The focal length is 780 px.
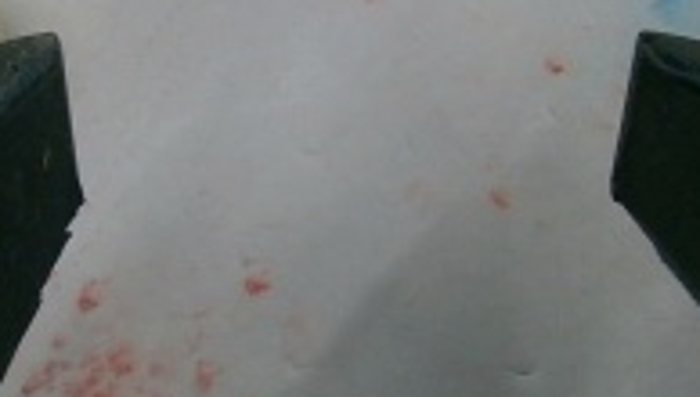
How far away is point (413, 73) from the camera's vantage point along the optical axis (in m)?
0.152

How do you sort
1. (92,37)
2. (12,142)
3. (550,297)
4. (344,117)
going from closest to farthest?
1. (12,142)
2. (550,297)
3. (344,117)
4. (92,37)

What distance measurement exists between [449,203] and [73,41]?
3.70 inches

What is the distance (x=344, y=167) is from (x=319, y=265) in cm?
1.9

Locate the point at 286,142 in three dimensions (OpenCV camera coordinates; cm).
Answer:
(-1.2, -1.1, 15.1)

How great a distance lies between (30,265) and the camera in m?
0.091

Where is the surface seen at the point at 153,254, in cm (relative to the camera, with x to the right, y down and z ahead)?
(-3.7, 1.0, 14.6)

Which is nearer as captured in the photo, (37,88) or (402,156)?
(37,88)

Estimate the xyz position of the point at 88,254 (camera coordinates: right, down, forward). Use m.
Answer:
(-0.050, 0.011, 0.148)

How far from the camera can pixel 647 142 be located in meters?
0.101

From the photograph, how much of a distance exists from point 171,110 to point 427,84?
0.173 feet

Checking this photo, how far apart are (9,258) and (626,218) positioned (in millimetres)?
96

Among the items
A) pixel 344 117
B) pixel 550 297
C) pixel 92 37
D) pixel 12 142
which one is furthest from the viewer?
pixel 92 37

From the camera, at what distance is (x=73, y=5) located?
17.8cm

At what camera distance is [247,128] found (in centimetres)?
15.4

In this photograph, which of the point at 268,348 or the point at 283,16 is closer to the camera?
the point at 268,348

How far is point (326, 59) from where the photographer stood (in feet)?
0.517

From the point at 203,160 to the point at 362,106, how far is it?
0.033m

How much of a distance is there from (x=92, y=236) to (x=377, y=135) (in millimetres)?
58

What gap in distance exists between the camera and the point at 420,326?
0.132 meters

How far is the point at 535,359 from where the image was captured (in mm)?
126

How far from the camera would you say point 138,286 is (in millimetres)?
143

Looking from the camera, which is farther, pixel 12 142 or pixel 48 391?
pixel 48 391
